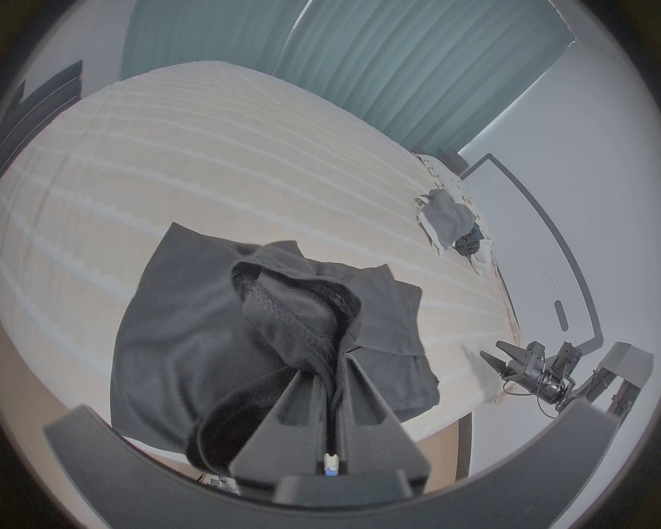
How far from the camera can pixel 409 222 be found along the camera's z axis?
1.489 ft

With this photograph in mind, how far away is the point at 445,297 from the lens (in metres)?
0.376

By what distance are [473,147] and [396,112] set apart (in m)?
0.761

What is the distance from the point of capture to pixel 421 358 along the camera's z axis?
24.0 cm

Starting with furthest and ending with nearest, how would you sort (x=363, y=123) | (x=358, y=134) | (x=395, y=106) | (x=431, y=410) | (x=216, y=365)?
(x=395, y=106), (x=363, y=123), (x=358, y=134), (x=431, y=410), (x=216, y=365)

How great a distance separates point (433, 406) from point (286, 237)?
1.168 feet

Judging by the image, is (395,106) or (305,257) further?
(395,106)

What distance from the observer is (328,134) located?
496 millimetres

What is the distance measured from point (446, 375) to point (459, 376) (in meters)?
0.058

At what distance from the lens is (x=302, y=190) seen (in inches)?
11.71

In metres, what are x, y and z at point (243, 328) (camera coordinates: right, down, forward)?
(-0.076, 0.057, 0.146)

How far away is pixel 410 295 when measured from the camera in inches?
11.29

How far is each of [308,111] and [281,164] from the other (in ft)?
1.574

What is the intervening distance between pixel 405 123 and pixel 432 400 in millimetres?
1759

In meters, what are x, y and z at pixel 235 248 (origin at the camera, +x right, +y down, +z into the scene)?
(-0.103, -0.018, 0.184)

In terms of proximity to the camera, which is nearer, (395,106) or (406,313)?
(406,313)

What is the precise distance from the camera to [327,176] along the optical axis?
1.184 feet

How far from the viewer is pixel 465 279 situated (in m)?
0.499

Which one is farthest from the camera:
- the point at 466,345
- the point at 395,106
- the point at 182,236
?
the point at 395,106

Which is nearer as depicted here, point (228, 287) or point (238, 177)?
point (228, 287)

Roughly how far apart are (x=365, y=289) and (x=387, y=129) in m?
1.605

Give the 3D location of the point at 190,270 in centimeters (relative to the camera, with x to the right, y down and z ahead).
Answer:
(-13.4, 0.6, 14.6)

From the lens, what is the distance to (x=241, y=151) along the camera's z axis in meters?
0.273
